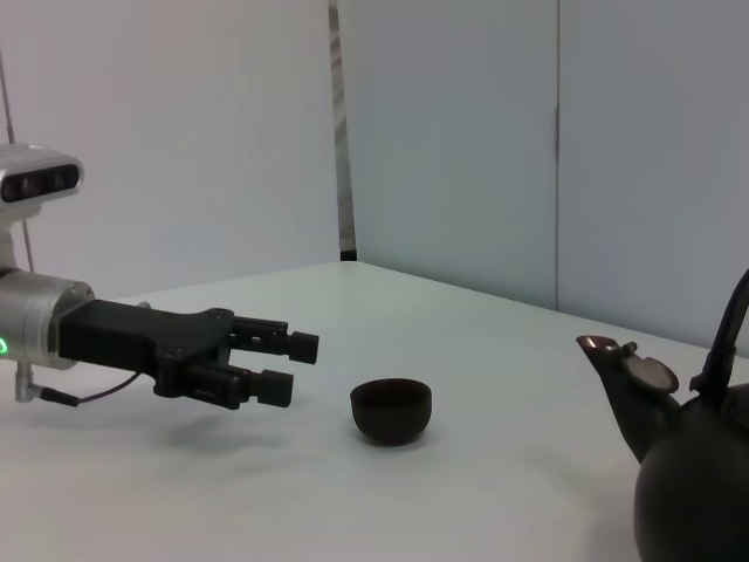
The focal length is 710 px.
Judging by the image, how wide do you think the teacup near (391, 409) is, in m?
0.048
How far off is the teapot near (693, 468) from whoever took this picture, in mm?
253
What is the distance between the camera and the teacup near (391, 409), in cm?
42.2
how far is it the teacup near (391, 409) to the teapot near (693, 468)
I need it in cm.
19.9
